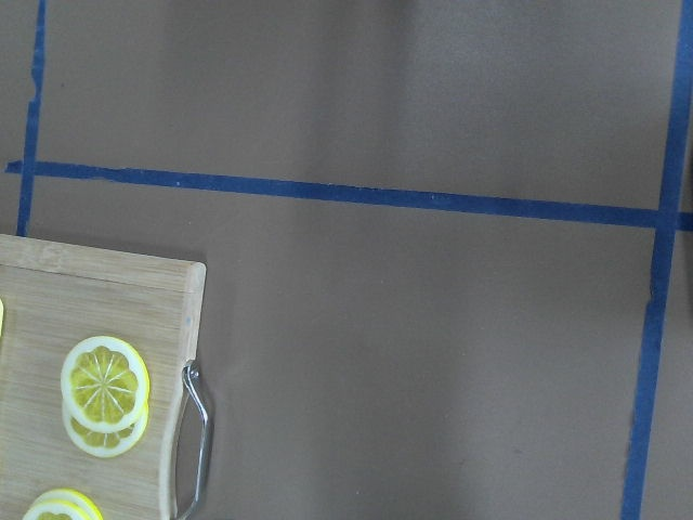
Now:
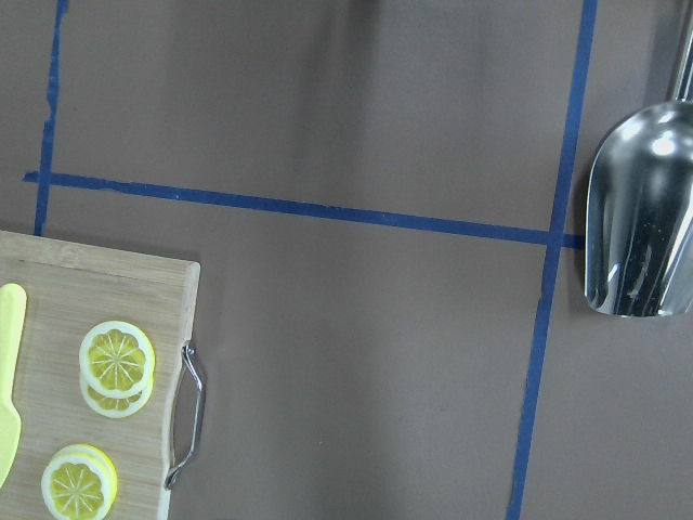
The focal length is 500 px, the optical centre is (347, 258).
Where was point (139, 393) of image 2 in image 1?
[131, 427]
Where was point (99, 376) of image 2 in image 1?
[83, 405]
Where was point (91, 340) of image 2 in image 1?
[74, 360]
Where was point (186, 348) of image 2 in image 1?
[188, 370]
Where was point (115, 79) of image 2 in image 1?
[106, 48]
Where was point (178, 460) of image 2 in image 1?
[180, 512]
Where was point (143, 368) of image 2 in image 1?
[135, 395]
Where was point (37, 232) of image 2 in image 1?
[20, 231]
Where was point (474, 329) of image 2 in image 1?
[559, 344]
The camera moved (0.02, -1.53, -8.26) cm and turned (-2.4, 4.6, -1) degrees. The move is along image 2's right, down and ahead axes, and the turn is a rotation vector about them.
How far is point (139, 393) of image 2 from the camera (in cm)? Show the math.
Match in image 1: (131, 427)
Lens distortion: small
Without the rotation = (131, 427) rotated by (2.4, -4.6, 1) degrees = (82, 406)
Parallax in x = 82 - 139 = -57 px
Pixels from centre = 82 - 347 = -265 px
Depth = (focal length * move right - pixels from centre * move ahead) / parallax = (500 * 0.02 - (-265) * (-8.26)) / (-57) = (10 - 2188.9) / (-57) = -2178.9 / (-57) = 38.2 cm
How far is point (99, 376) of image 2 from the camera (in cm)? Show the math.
Match in image 1: (83, 405)
Lens distortion: small
Without the rotation = (83, 405) rotated by (2.4, -4.6, 1) degrees = (30, 384)
Parallax in x = 30 - 99 = -69 px
Pixels from centre = 30 - 347 = -317 px
Depth = (focal length * move right - pixels from centre * move ahead) / parallax = (500 * 0.02 - (-317) * (-8.26)) / (-69) = (10 - 2618.42) / (-69) = -2608.42 / (-69) = 37.8 cm
